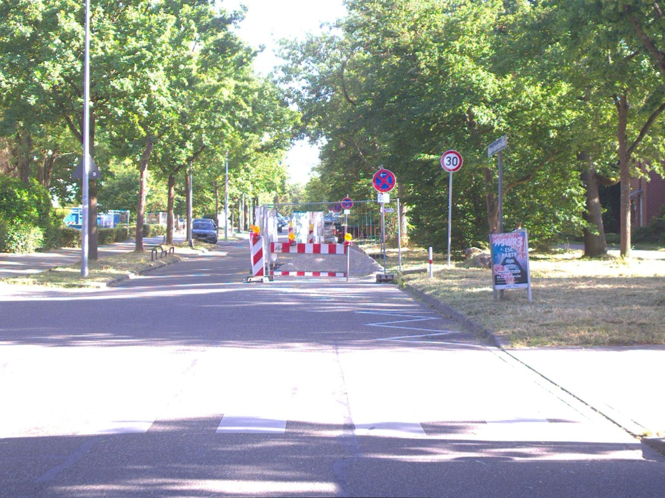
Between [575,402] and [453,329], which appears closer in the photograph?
[575,402]

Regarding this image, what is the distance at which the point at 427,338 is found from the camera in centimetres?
1824

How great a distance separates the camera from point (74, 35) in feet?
137

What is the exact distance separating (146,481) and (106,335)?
433 inches

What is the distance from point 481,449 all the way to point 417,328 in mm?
10477

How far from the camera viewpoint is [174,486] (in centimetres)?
815

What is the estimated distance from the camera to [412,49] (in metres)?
46.8

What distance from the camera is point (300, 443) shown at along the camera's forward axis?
31.9ft

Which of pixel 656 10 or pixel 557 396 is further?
pixel 656 10

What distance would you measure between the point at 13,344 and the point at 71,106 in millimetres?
28464

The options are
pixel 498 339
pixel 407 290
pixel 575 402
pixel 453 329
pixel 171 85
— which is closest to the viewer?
pixel 575 402

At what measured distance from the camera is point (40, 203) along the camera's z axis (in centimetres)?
6064

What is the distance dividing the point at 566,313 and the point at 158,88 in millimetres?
26372

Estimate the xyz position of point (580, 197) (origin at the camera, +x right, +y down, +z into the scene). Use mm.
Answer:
(7898, -1626, 45464)

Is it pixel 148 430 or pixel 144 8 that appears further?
pixel 144 8

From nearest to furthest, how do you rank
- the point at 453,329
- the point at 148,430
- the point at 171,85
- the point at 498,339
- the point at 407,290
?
the point at 148,430 → the point at 498,339 → the point at 453,329 → the point at 407,290 → the point at 171,85

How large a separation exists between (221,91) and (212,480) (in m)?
49.5

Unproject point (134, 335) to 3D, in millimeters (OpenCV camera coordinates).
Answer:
(-2642, 1153, 19021)

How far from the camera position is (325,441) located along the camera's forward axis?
9856 millimetres

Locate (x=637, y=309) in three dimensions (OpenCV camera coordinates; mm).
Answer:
(4303, 850, 20148)

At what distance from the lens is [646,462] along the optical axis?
9195mm

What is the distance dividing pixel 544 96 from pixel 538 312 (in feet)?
80.2

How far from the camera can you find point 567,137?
43855mm
